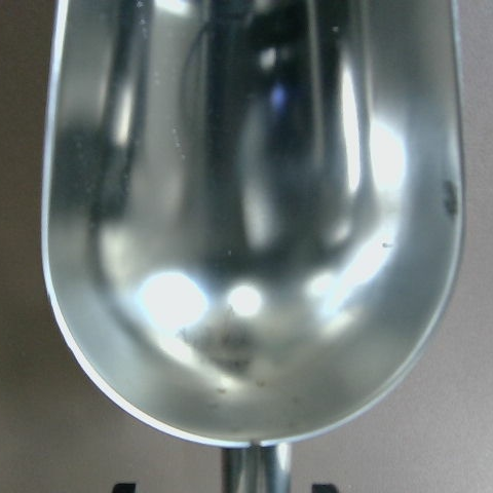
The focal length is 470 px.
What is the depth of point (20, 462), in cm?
16.9
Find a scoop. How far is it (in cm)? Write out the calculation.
Position in the image: (254, 184)
Edges: (42, 245), (459, 245)
Span in pixels = 459 - 42 = 417 px
True span ≈ 11.8 cm
Depth = focal length · true span / span in pixels = 470 · 11.8 / 417 = 13.3 cm
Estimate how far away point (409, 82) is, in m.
0.128
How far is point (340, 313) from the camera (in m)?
0.133
